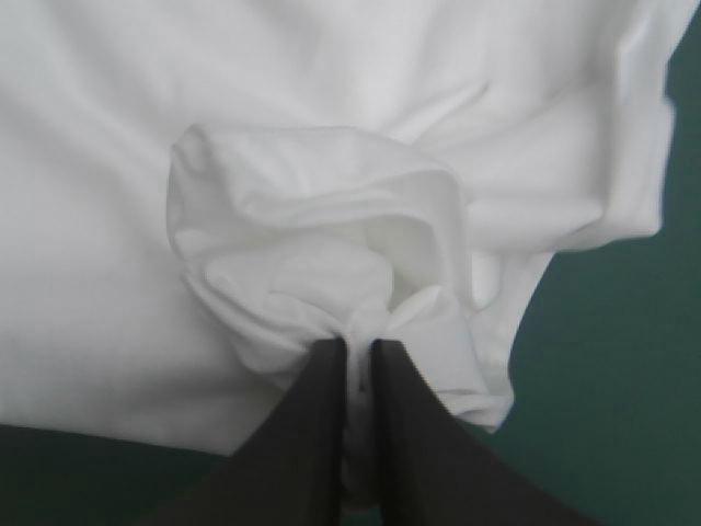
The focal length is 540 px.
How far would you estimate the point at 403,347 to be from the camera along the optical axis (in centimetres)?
11.3

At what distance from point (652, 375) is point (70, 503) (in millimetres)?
239

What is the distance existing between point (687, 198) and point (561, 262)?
54 millimetres

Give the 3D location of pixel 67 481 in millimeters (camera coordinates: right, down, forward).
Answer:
(-113, 98, 220)

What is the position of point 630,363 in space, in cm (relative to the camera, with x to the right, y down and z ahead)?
(11.2, 5.0, 21.8)

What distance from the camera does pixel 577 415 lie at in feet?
0.72

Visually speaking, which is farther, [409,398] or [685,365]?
[685,365]

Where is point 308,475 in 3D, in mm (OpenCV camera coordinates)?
(-5, 31, 70)

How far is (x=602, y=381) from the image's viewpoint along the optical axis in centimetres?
21.8

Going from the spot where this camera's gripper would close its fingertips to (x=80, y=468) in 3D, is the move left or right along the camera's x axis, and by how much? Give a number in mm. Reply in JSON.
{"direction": "left", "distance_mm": 109}

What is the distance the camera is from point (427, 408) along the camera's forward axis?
0.09 meters

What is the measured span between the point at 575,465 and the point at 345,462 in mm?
148

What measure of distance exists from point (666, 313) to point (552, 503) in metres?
0.18

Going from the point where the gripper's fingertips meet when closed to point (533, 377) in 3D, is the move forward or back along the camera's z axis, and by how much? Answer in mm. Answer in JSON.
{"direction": "forward", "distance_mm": 96}

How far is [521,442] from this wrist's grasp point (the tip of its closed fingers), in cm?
12.9

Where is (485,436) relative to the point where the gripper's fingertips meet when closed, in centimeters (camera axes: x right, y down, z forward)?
(5.3, 4.8, 9.7)

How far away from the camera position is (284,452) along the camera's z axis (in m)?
0.08

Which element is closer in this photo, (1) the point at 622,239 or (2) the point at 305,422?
(2) the point at 305,422

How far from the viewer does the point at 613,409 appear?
21.9 cm

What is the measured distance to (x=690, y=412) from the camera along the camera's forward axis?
21.9 centimetres

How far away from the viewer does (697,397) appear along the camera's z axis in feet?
0.72

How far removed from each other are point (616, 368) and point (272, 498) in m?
0.19

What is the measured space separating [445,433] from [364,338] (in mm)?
37

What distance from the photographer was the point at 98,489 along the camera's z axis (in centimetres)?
21.9
